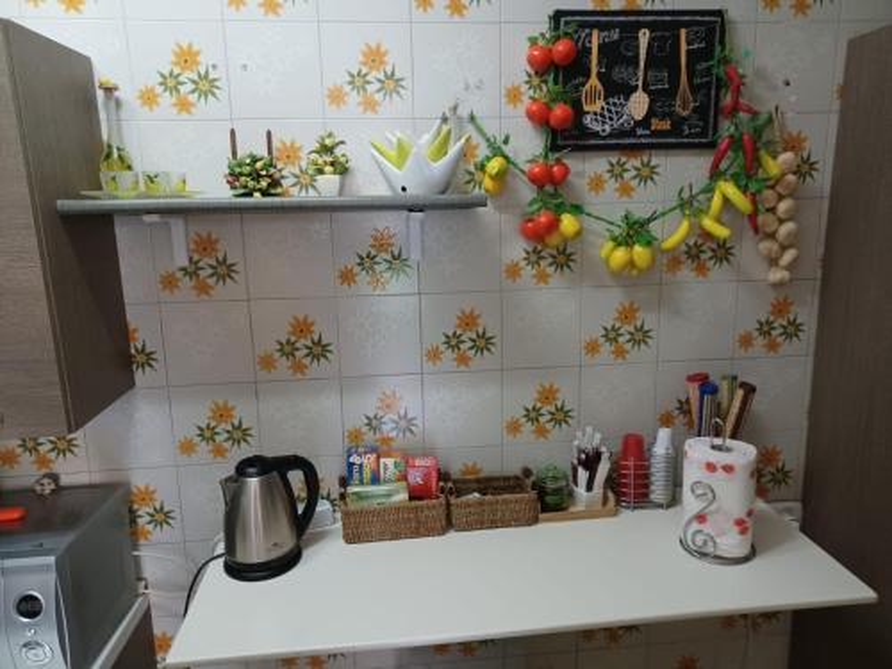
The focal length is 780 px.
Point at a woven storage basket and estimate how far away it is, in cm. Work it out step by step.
Location: (395, 521)
Edge pixels: (341, 525), (448, 516)
Apparent size = sqrt((448 - 341)**2 + (525 - 516)**2) = 107 px
Real size ~ 22.1 cm
Depth = focal length * real size / apparent size = 780 * 22.1 / 107 = 161.1 cm
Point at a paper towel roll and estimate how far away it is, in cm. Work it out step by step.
Location: (719, 496)
Edge pixels: (718, 439), (721, 557)
Apparent size = sqrt((721 - 718)**2 + (557 - 439)**2) = 118 px
Real size ~ 22.6 cm
Depth = focal length * real size / apparent size = 780 * 22.6 / 118 = 149.4 cm
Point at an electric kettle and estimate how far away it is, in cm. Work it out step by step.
Location: (266, 516)
Edge pixels: (250, 580), (282, 455)
Apparent size = sqrt((282 - 250)**2 + (580 - 455)**2) = 129 px
Real size ~ 24.6 cm
Depth = focal length * real size / apparent size = 780 * 24.6 / 129 = 148.7 cm
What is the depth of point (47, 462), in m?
1.656
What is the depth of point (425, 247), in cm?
166.6
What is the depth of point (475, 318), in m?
1.713
